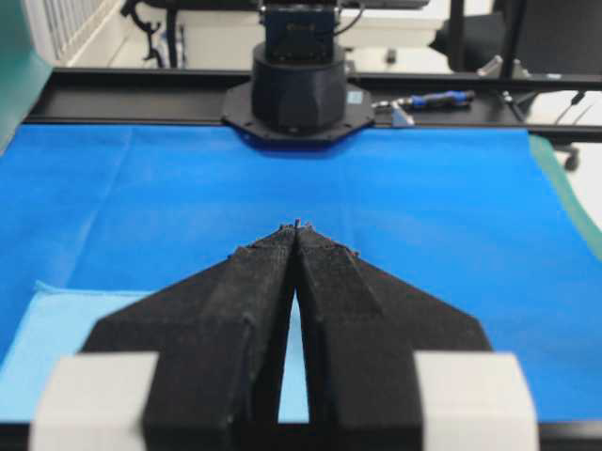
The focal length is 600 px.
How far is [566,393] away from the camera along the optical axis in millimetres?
88

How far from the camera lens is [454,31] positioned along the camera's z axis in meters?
1.701

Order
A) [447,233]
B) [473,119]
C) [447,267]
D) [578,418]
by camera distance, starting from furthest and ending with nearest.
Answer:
[473,119]
[447,233]
[447,267]
[578,418]

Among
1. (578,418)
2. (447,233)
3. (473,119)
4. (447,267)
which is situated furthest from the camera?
(473,119)

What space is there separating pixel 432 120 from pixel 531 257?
31.5cm

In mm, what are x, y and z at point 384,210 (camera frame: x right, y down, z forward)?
(101, -12, 644)

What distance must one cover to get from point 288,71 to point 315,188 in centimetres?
15.4

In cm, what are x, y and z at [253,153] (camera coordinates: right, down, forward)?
(-4.6, -8.5, 75.1)

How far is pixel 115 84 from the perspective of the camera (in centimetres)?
92.1

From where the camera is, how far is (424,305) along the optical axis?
0.248ft

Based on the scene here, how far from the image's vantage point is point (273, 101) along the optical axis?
758mm

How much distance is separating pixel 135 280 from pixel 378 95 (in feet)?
2.681

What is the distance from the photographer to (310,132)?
0.762m

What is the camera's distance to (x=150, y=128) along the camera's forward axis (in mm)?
808

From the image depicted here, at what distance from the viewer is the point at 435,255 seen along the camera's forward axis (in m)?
0.141

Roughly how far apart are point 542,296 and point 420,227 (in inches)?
20.51

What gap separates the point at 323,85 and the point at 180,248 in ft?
0.962

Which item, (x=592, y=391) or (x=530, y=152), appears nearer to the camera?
(x=592, y=391)

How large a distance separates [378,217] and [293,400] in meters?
0.269

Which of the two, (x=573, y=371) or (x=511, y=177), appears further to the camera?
(x=511, y=177)

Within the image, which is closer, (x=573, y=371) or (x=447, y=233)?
(x=573, y=371)

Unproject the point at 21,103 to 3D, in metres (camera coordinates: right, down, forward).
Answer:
(-0.364, -0.160, 0.807)

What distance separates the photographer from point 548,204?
662 millimetres
